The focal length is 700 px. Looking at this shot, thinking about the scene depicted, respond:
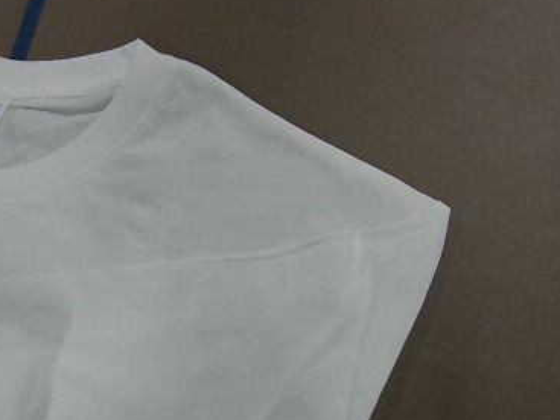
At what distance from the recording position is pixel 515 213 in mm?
383

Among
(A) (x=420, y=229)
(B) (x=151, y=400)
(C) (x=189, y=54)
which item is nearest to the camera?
(B) (x=151, y=400)

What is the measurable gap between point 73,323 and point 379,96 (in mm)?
214

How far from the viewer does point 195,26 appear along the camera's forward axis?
441mm

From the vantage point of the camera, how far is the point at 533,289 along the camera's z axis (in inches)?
14.45

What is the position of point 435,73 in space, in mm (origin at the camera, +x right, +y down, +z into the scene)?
(92, -80, 417)

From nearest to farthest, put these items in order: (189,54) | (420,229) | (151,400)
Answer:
1. (151,400)
2. (420,229)
3. (189,54)

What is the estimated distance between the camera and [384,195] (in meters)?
0.39

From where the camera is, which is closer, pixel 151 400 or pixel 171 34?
pixel 151 400

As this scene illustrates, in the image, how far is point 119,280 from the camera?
386 millimetres

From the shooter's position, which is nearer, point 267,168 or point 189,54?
point 267,168

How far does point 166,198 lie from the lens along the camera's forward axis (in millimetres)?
402

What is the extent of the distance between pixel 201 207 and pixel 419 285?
0.420 ft

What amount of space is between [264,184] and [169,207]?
5.4 cm

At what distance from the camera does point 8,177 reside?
0.41 metres

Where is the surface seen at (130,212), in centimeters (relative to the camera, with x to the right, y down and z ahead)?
(-8.4, 0.2, 40.0)

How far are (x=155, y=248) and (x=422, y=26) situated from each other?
0.675ft

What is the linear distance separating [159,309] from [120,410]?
0.06 meters

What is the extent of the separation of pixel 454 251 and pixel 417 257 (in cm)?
2.0

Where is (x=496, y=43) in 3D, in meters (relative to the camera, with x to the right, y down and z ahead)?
(0.128, -0.098, 0.421)

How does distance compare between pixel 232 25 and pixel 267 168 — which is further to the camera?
pixel 232 25

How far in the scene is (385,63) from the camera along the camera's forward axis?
42.2 cm

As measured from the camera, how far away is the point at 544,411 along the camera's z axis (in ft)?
1.13
